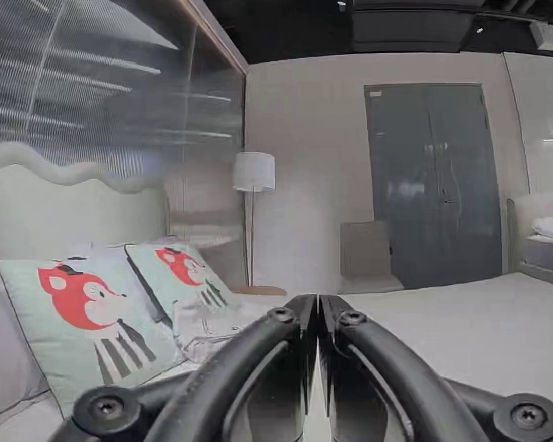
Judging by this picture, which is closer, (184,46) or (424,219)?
(184,46)

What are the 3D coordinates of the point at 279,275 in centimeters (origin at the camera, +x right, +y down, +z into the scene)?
(2.1, 58.4, 306.0)

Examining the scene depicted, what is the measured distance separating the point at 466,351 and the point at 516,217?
8.546ft

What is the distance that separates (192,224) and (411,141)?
91.21 inches

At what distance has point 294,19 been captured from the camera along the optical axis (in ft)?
9.87

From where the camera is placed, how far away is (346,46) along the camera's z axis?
285.9 cm

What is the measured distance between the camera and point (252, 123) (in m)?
3.15

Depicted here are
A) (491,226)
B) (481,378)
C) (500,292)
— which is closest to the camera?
(481,378)

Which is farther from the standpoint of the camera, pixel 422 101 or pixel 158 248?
pixel 422 101

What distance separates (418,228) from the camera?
8.973 feet

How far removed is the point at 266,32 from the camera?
3111 millimetres

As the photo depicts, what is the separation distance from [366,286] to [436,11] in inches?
101.69

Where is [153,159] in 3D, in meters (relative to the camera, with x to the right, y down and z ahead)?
(-0.751, -0.346, 1.614)

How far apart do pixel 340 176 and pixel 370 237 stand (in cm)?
99.0

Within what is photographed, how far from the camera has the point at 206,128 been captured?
2.32 m

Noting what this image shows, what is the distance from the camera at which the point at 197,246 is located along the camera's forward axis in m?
2.14

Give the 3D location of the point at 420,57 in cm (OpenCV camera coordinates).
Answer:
(162.9, -188.0, 264.8)

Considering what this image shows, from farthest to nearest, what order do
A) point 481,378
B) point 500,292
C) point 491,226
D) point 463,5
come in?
point 491,226
point 463,5
point 500,292
point 481,378

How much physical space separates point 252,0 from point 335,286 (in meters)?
3.70

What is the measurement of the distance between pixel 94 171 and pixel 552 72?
4784 millimetres

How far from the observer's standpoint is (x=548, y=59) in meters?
2.13

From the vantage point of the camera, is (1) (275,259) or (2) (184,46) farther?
(1) (275,259)

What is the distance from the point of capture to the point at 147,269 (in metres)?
1.01
